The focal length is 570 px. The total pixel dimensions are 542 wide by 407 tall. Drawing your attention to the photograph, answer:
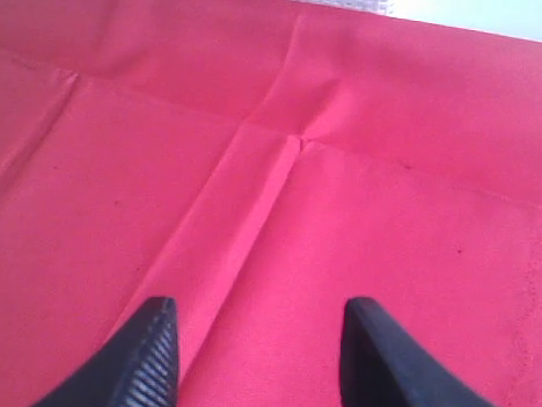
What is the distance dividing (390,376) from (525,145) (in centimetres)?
33.4

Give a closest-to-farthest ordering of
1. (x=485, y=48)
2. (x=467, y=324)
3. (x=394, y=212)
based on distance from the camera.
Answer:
1. (x=467, y=324)
2. (x=394, y=212)
3. (x=485, y=48)

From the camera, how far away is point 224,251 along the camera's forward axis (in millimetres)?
370

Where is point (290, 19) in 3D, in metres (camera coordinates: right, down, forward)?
(0.016, -0.151, 0.462)

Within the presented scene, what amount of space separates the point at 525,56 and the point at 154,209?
0.287 metres

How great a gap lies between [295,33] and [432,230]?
0.199 metres

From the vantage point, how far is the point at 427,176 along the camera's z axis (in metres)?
0.379

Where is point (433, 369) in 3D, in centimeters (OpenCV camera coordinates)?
(2.5, 2.5, 9.0)

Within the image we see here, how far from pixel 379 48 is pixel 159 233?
0.710ft

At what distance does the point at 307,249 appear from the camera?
364mm

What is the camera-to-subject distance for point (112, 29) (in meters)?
0.494

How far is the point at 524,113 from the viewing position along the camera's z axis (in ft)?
1.287

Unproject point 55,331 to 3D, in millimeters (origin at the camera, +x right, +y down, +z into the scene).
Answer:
(-134, 79, 356)

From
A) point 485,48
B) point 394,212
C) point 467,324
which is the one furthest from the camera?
point 485,48

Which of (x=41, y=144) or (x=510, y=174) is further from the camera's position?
(x=41, y=144)

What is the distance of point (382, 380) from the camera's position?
0.090 m

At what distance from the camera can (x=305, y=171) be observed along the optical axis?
395 mm

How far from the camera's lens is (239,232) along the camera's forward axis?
0.376m

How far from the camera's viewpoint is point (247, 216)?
38.1cm

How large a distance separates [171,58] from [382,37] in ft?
0.562

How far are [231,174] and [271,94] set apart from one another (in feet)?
0.252

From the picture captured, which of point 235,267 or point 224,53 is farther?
point 224,53
